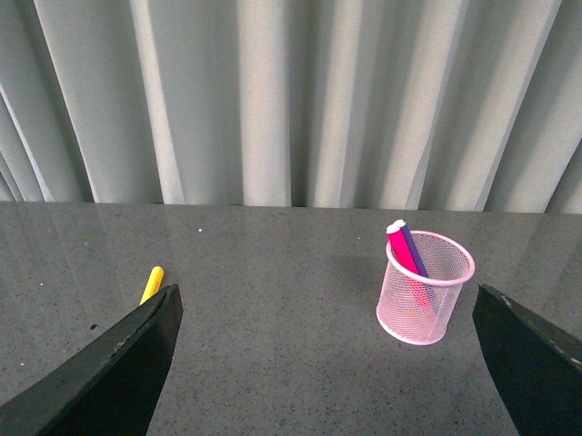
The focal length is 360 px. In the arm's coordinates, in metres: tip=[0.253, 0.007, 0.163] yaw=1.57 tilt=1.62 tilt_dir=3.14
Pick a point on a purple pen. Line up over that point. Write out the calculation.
Purple pen: at (413, 252)
Where the gripper would land: below the picture
Error right in the picture ≈ 0.123 m
Error up in the picture ≈ 0.238 m
Picture right, in the arm's axes = (cos(yaw), sin(yaw)) = (cos(1.57), sin(1.57)) = (0.001, 1.000)
Picture up, in the arm's axes = (-sin(yaw), cos(yaw)) = (-1.000, 0.001)
Move = error right * picture right + error up * picture up = 0.123 * (0.001, 1.000) + 0.238 * (-1.000, 0.001) = (-0.238, 0.123) m
New position = tip + move = (0.253, 0.007) + (-0.238, 0.123) = (0.015, 0.130) m
Distance to move = sqrt((-0.238)^2 + 0.123^2) = 0.268 m
Lined up before the move (within 0.02 m)? 0.268 >= 0.02, so no
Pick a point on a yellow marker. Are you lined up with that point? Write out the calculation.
Yellow marker: at (152, 284)
Where the gripper would land: below the picture
Error right in the picture ≈ -0.176 m
Error up in the picture ≈ 0.290 m
Picture right, in the arm's axes = (cos(yaw), sin(yaw)) = (cos(1.57), sin(1.57)) = (0.001, 1.000)
Picture up, in the arm's axes = (-sin(yaw), cos(yaw)) = (-1.000, 0.001)
Move = error right * picture right + error up * picture up = -0.176 * (0.001, 1.000) + 0.290 * (-1.000, 0.001) = (-0.290, -0.176) m
New position = tip + move = (0.253, 0.007) + (-0.290, -0.176) = (-0.037, -0.169) m
Distance to move = sqrt((-0.290)^2 + (-0.176)^2) = 0.339 m
Lined up (within 0.02 m)? 0.339 >= 0.02, so no
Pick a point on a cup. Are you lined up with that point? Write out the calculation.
Cup: at (426, 304)
Where the gripper would land: below the picture
Error right in the picture ≈ 0.136 m
Error up in the picture ≈ 0.207 m
Picture right, in the arm's axes = (cos(yaw), sin(yaw)) = (cos(1.57), sin(1.57)) = (0.001, 1.000)
Picture up, in the arm's axes = (-sin(yaw), cos(yaw)) = (-1.000, 0.001)
Move = error right * picture right + error up * picture up = 0.136 * (0.001, 1.000) + 0.207 * (-1.000, 0.001) = (-0.207, 0.136) m
New position = tip + move = (0.253, 0.007) + (-0.207, 0.136) = (0.046, 0.143) m
Distance to move = sqrt((-0.207)^2 + 0.136^2) = 0.248 m
Lined up (within 0.02 m)? 0.248 >= 0.02, so no
